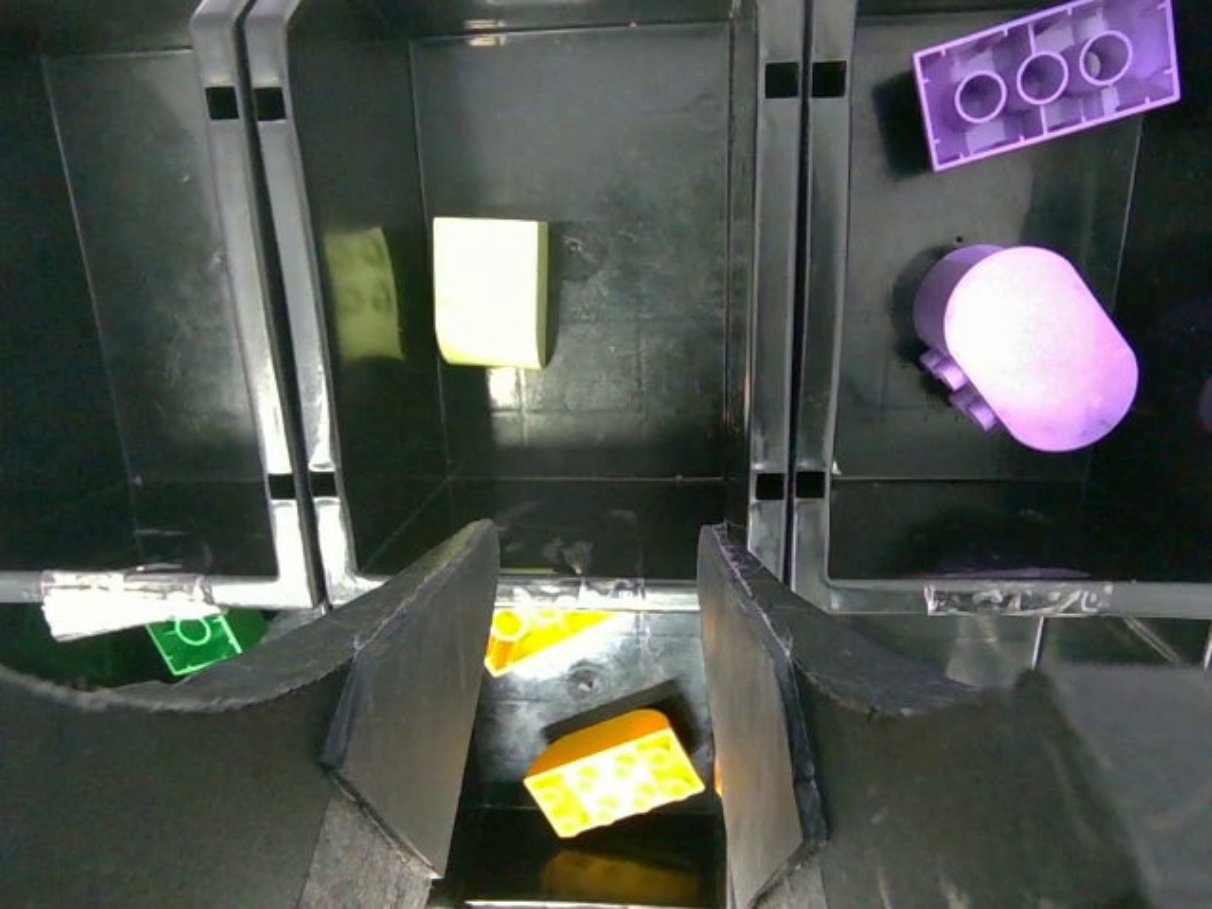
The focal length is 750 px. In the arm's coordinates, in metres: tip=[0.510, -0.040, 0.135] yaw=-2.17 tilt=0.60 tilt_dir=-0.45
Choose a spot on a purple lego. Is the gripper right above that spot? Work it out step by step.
Purple lego: pixel (1070, 67)
Where the gripper would land: (641, 414)
Gap right in the image ≈ 0.117 m
Gap up in the image ≈ 0.103 m
Image right, in the arm's axes = (cos(yaw), sin(yaw)) = (cos(-2.17), sin(-2.17)) = (-0.564, -0.826)
Image up, in the arm's axes = (-sin(yaw), cos(yaw)) = (0.826, -0.564)
Move = gap right * image right + gap up * image up = 0.117 * (-0.564, -0.826) + 0.103 * (0.826, -0.564) = (0.019, -0.155) m
Target = tip + move = (0.510, -0.040) + (0.019, -0.155) = (0.529, -0.195) m
Length of the move = sqrt(0.019^2 + (-0.155)^2) = 0.156 m
Lined up (within 0.02 m)? 0.156 >= 0.02, so no
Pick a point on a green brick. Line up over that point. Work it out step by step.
Green brick: pixel (192, 644)
Where the gripper would land: (641, 414)
Gap right in the image ≈ -0.166 m
Gap up in the image ≈ -0.087 m
Image right, in the arm's axes = (cos(yaw), sin(yaw)) = (cos(-2.17), sin(-2.17)) = (-0.564, -0.826)
Image up, in the arm's axes = (-sin(yaw), cos(yaw)) = (0.826, -0.564)
Move = gap right * image right + gap up * image up = -0.166 * (-0.564, -0.826) + (-0.087) * (0.826, -0.564) = (0.022, 0.186) m
Target = tip + move = (0.510, -0.040) + (0.022, 0.186) = (0.532, 0.146) m
Length of the move = sqrt(0.022^2 + 0.186^2) = 0.187 m
Lined up to begin with (within 0.02 m)? 0.187 >= 0.02, so no
